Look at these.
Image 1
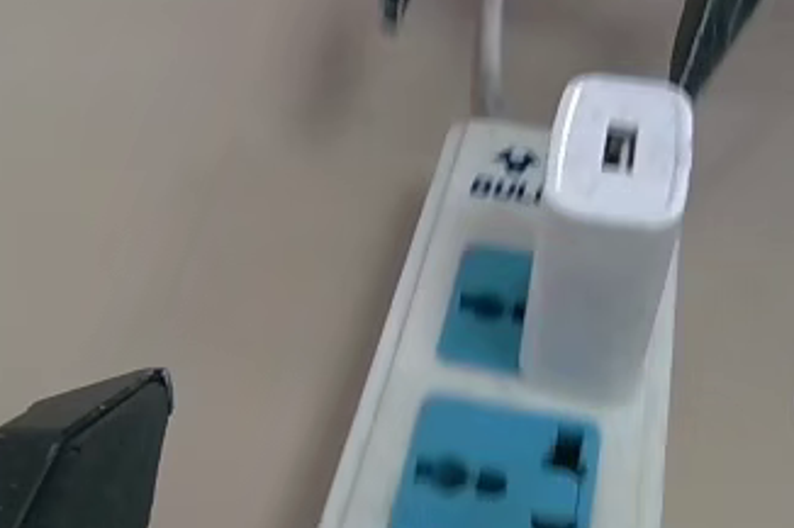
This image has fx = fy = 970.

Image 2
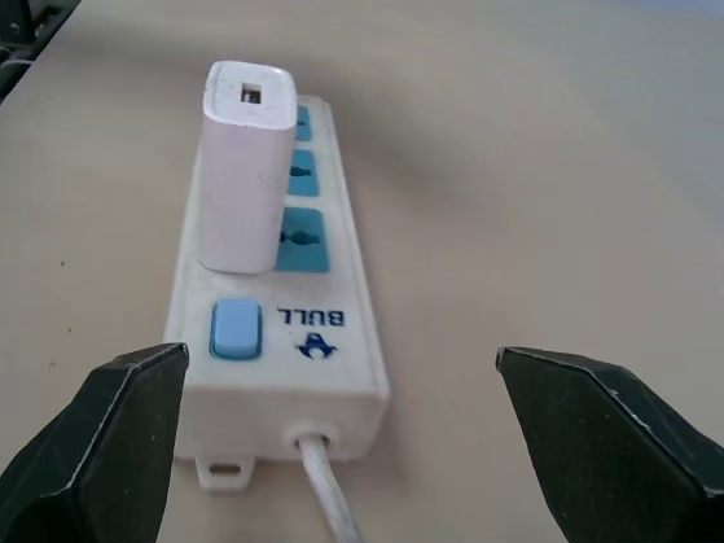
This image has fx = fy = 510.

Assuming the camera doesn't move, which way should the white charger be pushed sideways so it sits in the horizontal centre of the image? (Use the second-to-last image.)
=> left
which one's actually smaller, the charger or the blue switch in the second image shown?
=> blue switch
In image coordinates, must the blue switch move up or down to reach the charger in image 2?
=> up
